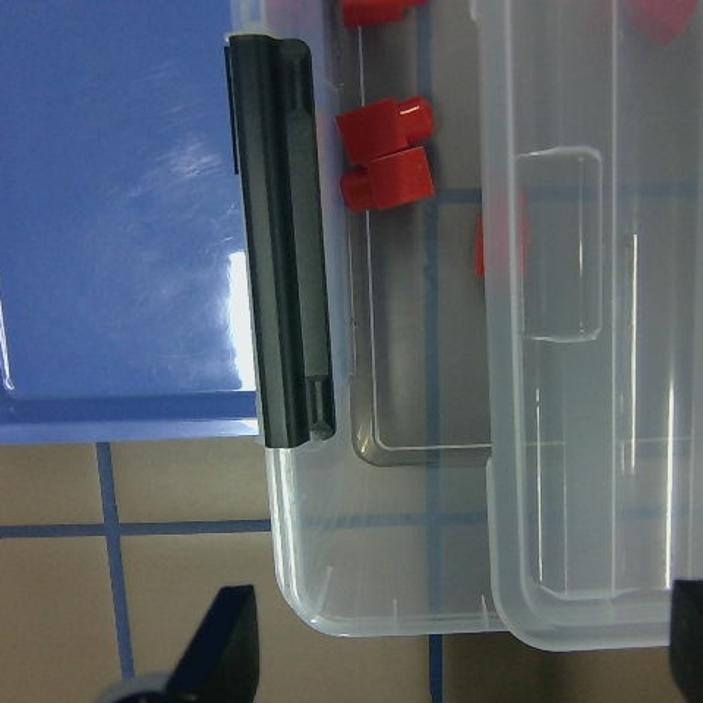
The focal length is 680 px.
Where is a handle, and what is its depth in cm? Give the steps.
Location: (267, 69)
Edge pixels: (267, 37), (294, 445)
Size in the image = sqrt((294 - 267)**2 + (445 - 37)**2) = 409 px
True size ~ 17.3 cm
Distance = focal length * true size / size in the image = 680 * 17.3 / 409 = 28.8 cm
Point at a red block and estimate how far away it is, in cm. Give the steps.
Location: (397, 179)
Edge pixels: (342, 193), (427, 171)
Size in the image = sqrt((427 - 342)**2 + (193 - 171)**2) = 88 px
True size ~ 5.5 cm
Distance = focal length * true size / size in the image = 680 * 5.5 / 88 = 42.5 cm
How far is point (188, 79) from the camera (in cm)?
44.3
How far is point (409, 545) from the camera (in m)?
0.513
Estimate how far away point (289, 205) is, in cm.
29.2
